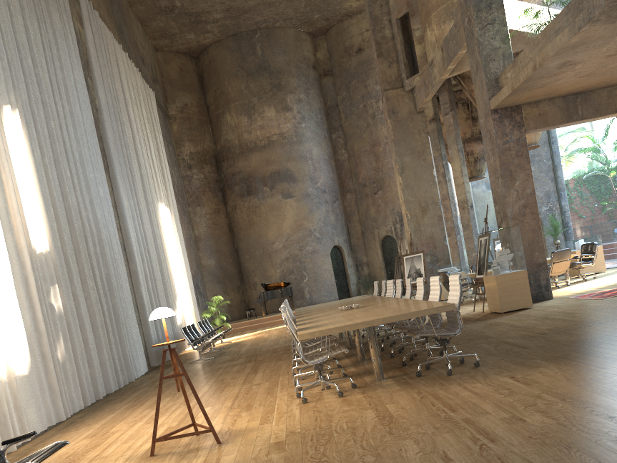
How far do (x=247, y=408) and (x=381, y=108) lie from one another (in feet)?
69.9

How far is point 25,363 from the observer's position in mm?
7486

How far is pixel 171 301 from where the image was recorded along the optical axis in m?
17.3

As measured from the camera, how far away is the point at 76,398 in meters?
8.81

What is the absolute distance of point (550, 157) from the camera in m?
19.3

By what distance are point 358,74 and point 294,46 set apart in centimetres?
286

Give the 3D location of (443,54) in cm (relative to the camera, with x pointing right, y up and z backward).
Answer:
(329, 425, -1623)

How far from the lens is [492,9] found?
42.5 ft

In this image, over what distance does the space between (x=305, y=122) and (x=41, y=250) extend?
1889 cm

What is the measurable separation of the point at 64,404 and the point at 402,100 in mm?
14540

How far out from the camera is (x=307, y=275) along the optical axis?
84.7ft

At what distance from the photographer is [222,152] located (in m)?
27.3

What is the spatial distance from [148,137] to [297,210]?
8.19 metres

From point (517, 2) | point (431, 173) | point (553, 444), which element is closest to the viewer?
point (553, 444)

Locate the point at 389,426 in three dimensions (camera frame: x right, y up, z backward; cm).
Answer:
(64, -153, -482)

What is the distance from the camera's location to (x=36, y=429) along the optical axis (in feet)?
23.9

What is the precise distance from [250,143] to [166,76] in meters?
4.30

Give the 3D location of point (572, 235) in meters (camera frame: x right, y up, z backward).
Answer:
(12.40, -0.23, -29.97)

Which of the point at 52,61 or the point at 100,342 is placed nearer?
the point at 100,342

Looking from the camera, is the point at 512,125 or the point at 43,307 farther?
the point at 512,125

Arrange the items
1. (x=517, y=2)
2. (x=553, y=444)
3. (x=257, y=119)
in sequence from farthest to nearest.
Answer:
(x=257, y=119) > (x=517, y=2) > (x=553, y=444)

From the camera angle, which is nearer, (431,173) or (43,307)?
(43,307)

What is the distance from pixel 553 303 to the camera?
11.6 metres
